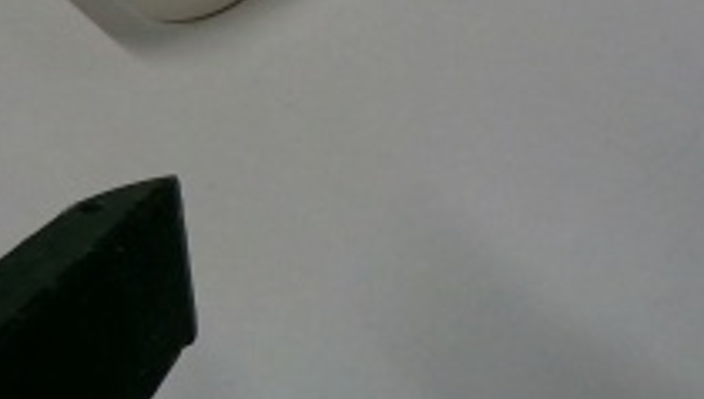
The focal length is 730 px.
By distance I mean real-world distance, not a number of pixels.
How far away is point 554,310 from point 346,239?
1.78 inches

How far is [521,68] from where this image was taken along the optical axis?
161 millimetres

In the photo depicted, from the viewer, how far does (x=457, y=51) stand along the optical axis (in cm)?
17.1

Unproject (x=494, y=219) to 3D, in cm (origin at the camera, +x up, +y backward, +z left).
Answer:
(-0.4, -14.0, -2.8)

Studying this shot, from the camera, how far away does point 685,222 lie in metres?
0.125

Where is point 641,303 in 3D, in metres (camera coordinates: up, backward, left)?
(-0.018, -0.120, -0.050)

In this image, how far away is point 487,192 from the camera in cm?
14.4

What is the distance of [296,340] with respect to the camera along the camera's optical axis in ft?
0.461

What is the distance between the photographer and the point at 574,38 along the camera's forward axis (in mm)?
161

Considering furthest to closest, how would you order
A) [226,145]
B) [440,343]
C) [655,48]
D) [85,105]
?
[85,105]
[226,145]
[655,48]
[440,343]

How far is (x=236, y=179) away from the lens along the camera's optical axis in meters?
0.170

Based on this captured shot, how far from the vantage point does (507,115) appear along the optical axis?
6.07 inches

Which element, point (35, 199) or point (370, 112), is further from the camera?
point (35, 199)

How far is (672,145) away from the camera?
0.135 meters

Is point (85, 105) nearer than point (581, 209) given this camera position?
No

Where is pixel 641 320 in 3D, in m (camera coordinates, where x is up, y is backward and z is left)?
(-0.021, -0.118, -0.049)

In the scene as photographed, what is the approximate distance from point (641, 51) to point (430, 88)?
0.048m

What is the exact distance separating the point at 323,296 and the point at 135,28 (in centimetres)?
11.7

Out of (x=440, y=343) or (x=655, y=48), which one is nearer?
(x=440, y=343)

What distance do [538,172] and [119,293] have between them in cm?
8.9

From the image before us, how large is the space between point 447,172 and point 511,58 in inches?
1.35

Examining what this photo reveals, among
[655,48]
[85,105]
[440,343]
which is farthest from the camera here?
[85,105]

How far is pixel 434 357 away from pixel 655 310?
0.128 feet
